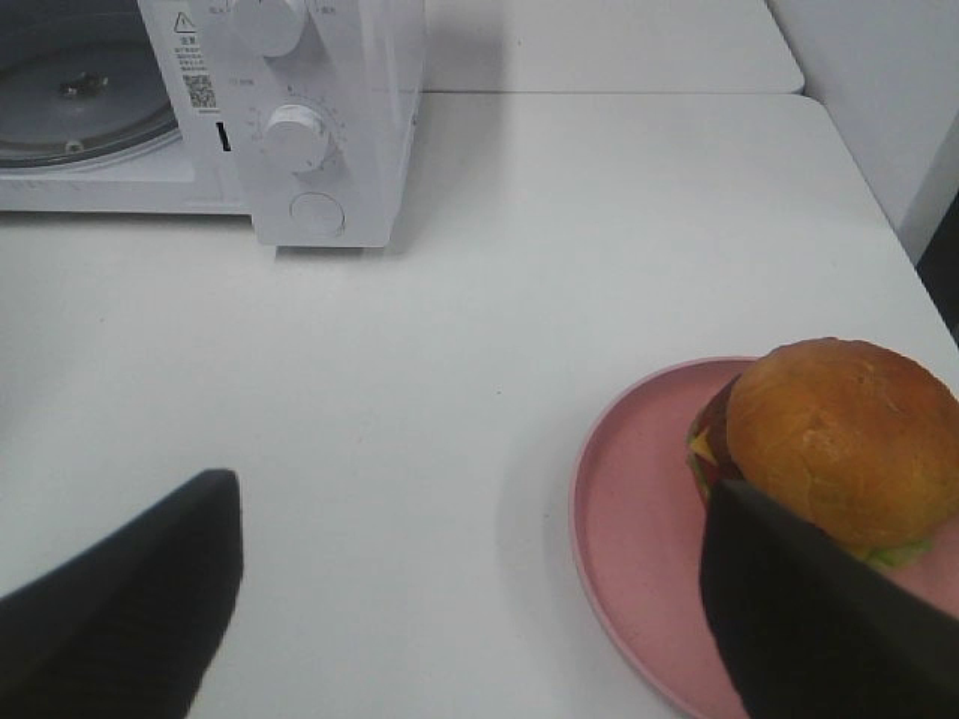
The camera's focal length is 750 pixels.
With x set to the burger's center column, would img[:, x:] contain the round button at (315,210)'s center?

no

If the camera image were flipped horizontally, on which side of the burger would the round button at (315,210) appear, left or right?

right

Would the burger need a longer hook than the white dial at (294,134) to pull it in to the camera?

no

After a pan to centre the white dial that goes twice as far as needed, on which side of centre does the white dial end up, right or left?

right

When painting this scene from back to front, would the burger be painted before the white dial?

no

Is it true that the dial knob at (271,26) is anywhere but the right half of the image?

yes

